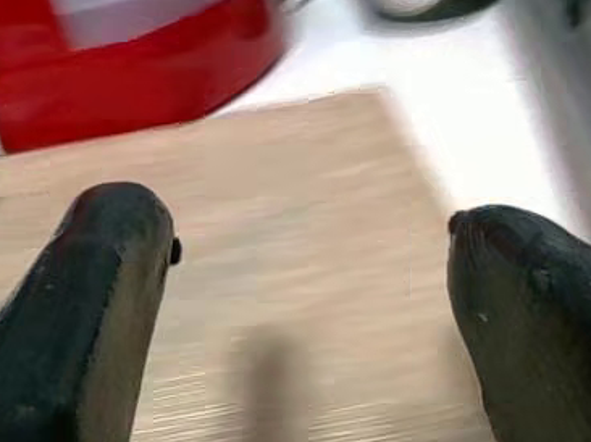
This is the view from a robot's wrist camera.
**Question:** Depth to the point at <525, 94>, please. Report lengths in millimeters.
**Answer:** 285 millimeters

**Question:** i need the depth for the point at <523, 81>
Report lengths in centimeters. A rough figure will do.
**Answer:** 30 centimeters

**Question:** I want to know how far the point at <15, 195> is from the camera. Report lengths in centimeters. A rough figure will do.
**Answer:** 30 centimeters

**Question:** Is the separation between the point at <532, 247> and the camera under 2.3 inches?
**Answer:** no

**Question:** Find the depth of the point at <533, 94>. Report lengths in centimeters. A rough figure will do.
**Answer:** 28 centimeters

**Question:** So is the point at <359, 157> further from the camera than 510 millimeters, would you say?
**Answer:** no

